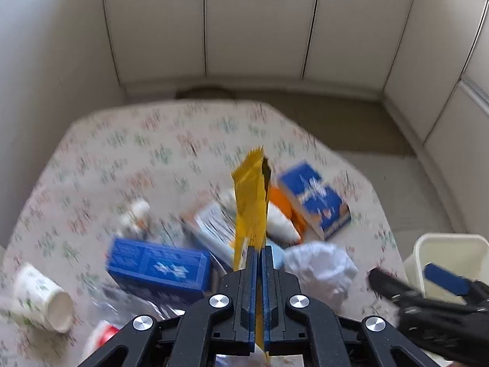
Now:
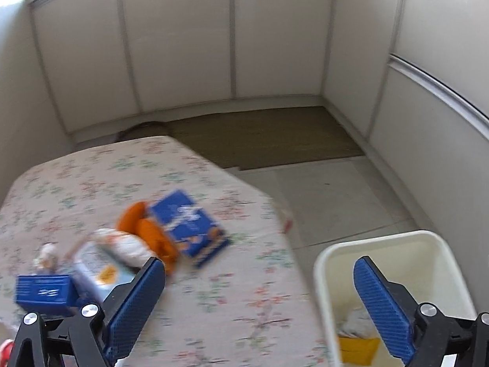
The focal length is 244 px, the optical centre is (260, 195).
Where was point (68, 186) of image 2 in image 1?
[158, 138]
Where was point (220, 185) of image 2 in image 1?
[332, 165]
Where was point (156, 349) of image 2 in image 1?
hidden
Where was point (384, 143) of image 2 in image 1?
[440, 151]
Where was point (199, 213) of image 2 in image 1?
[327, 189]
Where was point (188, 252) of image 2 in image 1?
[321, 225]
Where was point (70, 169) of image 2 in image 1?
[157, 121]
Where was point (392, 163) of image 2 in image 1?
[444, 171]
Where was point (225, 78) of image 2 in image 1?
[297, 58]
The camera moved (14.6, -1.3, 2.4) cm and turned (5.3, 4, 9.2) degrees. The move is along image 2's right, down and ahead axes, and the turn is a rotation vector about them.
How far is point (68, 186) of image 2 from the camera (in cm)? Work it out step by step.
Same point in image 1: (158, 138)
Lens distortion: too large to triangulate
Depth ≈ 34.4 cm
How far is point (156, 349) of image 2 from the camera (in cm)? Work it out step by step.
Same point in image 1: hidden, so can't triangulate
Depth ≈ 20.2 cm
